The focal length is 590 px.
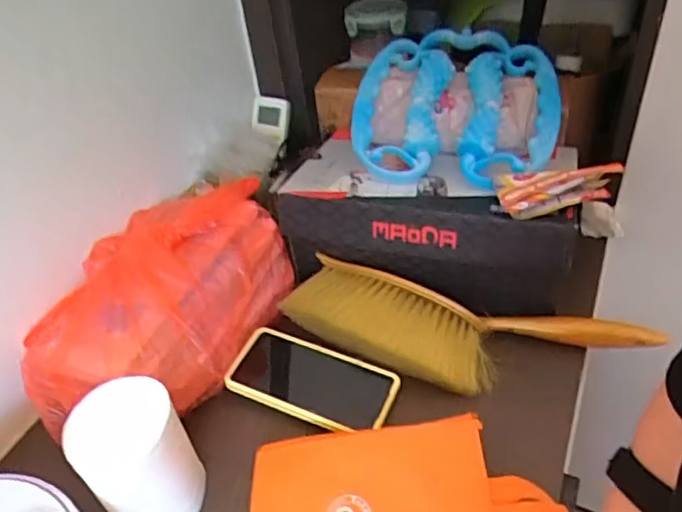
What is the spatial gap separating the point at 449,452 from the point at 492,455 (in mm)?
182

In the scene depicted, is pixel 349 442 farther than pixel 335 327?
No

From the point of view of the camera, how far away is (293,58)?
77.3 centimetres

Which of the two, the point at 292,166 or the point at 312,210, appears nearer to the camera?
the point at 312,210

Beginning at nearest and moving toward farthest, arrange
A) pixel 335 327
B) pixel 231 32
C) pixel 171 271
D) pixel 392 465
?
pixel 392 465 < pixel 171 271 < pixel 335 327 < pixel 231 32

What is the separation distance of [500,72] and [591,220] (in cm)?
22.6

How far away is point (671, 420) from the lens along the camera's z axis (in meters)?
0.355

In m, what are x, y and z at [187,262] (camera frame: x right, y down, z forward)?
(-0.153, 0.007, 0.583)

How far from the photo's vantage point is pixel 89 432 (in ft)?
1.500

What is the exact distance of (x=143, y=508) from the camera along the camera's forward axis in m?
0.481

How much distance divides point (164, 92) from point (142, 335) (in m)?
0.363

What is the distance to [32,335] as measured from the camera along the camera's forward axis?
0.553 meters

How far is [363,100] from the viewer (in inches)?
28.34

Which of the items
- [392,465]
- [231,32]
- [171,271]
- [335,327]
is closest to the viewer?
[392,465]

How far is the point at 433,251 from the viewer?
0.613 metres

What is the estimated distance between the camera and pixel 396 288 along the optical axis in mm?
638

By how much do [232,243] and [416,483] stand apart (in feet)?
1.010

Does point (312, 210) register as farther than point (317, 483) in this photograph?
Yes

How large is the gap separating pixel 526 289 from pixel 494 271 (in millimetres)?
51

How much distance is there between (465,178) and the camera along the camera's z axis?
0.642 metres

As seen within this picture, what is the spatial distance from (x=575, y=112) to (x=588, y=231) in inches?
6.26

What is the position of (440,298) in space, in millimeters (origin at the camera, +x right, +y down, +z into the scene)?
(106, 45, 628)

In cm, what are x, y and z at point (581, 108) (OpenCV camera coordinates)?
(29.2, -17.9, 71.0)
